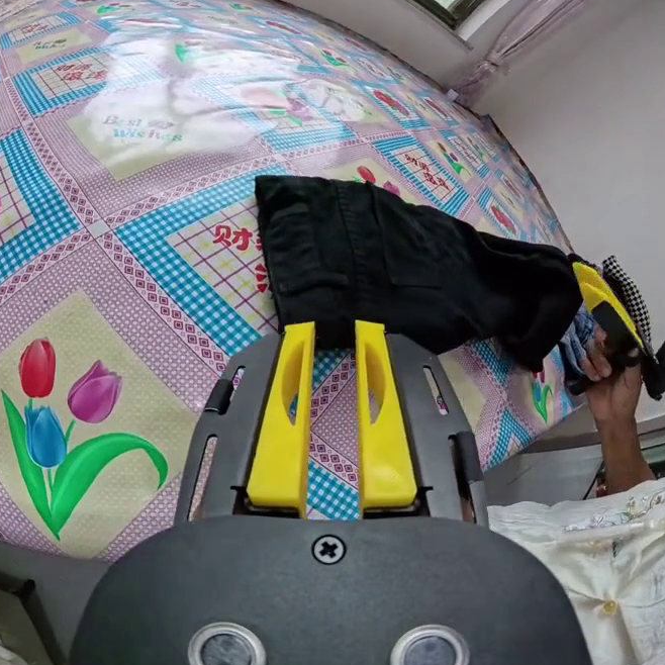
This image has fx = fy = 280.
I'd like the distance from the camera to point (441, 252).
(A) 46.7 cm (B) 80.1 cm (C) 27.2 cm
(A)
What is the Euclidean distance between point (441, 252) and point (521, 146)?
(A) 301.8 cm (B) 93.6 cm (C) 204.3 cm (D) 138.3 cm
(C)
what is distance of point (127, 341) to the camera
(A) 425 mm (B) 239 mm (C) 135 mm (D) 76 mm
(B)
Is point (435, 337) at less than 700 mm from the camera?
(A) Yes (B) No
(A)
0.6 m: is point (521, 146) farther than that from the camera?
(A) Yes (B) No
(A)
